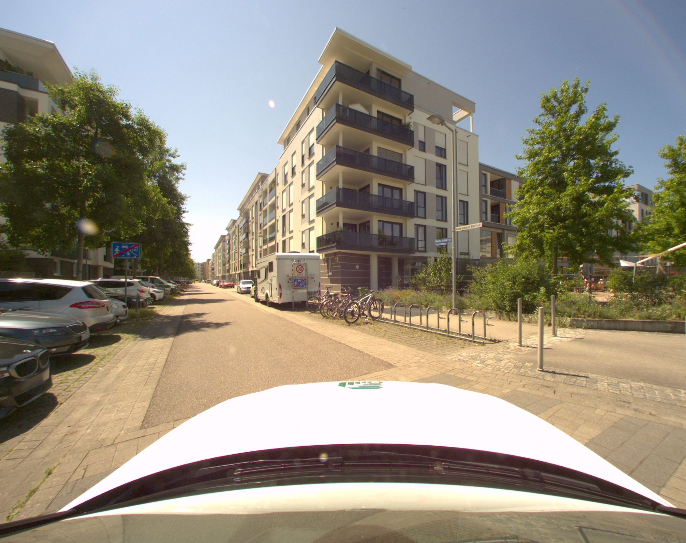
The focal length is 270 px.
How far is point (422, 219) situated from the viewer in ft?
74.9

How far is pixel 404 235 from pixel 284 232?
51.7 feet

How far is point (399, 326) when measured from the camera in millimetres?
7700

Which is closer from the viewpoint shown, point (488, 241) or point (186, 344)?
point (186, 344)

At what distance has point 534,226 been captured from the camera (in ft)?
37.6

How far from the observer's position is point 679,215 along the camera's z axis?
41.6ft

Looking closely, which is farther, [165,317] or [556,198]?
[165,317]

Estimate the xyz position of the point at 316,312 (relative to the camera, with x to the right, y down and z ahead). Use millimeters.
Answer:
(-1069, 1715, 11531)

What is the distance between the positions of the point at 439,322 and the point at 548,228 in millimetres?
6452

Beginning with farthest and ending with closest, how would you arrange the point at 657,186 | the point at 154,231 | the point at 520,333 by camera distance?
the point at 154,231 > the point at 657,186 > the point at 520,333

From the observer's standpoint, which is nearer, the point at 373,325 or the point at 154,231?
the point at 373,325

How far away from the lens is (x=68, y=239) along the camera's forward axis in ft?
35.7

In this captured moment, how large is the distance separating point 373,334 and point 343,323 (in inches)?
81.0

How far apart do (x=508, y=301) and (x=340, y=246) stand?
1159 centimetres

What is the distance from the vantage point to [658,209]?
13930 mm

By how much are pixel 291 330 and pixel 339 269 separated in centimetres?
1180

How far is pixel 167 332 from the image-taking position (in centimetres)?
847

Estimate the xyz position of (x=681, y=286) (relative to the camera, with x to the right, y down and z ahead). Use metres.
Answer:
(9.07, 0.40, 6.84)

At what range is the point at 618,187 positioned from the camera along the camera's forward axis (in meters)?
8.52

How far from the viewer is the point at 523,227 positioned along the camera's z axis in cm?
1224

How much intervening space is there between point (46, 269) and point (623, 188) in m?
34.0

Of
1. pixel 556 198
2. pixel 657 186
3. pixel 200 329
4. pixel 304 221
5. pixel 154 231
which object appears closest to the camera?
pixel 200 329

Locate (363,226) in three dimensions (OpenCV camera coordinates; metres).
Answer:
(1.99, -4.15, 25.96)
